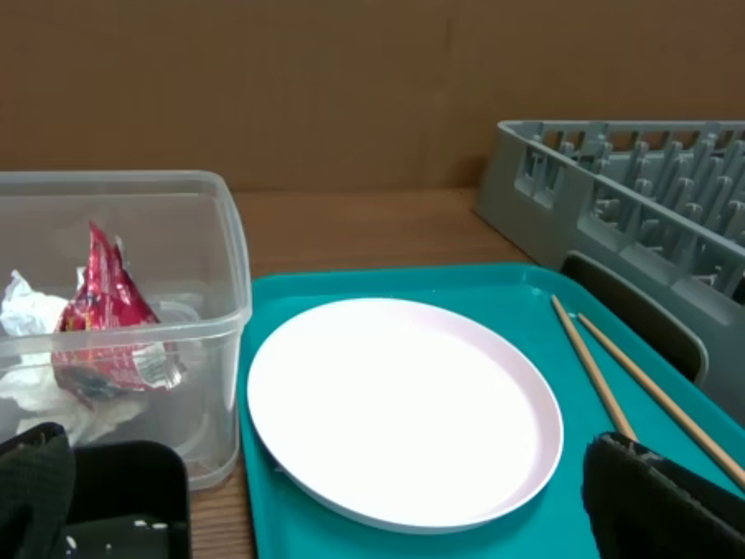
> Is the separation between the chopstick at pixel (694, 429) and the tool tip below 20 centimetres? Return a boolean.
False
